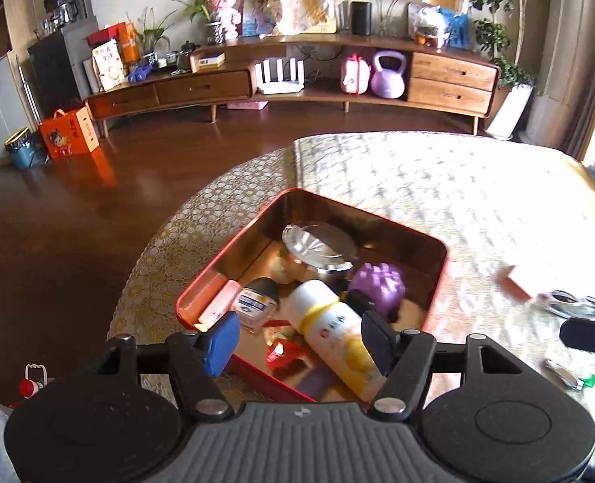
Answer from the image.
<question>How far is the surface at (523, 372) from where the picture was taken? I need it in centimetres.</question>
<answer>The camera is 6.1cm from the surface at (523, 372).</answer>
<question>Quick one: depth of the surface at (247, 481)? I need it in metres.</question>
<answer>It's roughly 0.039m from the lens.</answer>
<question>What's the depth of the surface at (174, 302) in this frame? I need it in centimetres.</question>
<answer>I'd estimate 30.7cm.</answer>
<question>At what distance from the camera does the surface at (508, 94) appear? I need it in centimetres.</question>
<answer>The depth is 125.9cm.</answer>
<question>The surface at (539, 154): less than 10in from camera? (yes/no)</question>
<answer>No.</answer>
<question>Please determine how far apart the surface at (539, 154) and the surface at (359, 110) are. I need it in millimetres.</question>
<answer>Straight line: 1350mm.</answer>
